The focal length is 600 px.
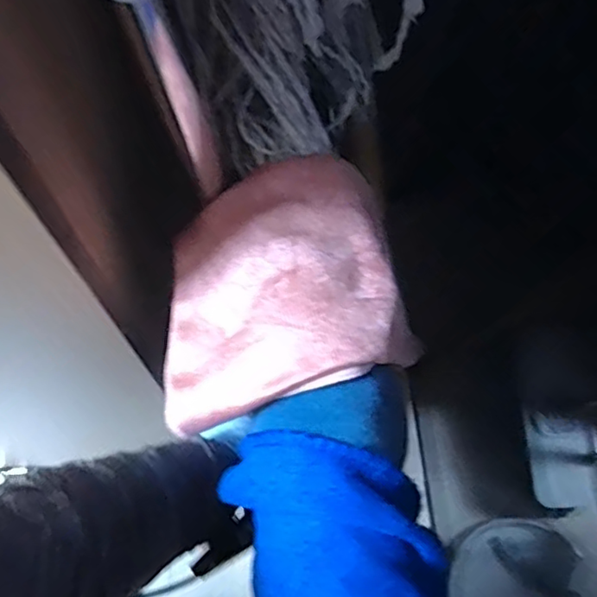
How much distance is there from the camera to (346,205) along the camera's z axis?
274 millimetres

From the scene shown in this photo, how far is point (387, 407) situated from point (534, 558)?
37.0 centimetres

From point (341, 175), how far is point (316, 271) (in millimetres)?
52

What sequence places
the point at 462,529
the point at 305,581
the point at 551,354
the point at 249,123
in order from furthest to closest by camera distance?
1. the point at 462,529
2. the point at 551,354
3. the point at 249,123
4. the point at 305,581

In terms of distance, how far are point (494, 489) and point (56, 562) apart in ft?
3.068

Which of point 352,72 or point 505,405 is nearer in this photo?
point 352,72

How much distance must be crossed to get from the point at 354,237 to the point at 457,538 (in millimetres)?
972

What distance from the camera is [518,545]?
1083mm

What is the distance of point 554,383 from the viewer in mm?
1002

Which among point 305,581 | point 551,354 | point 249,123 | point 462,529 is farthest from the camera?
point 462,529

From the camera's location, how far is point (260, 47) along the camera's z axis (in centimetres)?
26.0

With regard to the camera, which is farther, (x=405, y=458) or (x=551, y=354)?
(x=405, y=458)

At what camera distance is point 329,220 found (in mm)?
269

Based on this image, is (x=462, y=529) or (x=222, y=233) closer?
(x=222, y=233)

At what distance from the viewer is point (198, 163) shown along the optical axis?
0.885 ft

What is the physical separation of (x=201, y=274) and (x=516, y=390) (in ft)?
2.856

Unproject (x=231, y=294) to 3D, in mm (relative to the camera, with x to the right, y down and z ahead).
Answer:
(-30, -2, 268)

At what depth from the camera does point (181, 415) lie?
26.7cm

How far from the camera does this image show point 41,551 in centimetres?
28.9

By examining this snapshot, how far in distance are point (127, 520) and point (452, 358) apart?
78.4 cm

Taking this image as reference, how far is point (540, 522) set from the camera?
1.079m

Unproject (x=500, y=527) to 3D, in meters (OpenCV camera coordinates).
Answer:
(0.361, 0.409, 1.087)

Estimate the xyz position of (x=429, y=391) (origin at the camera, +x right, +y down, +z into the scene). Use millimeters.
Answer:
(235, 167, 1087)
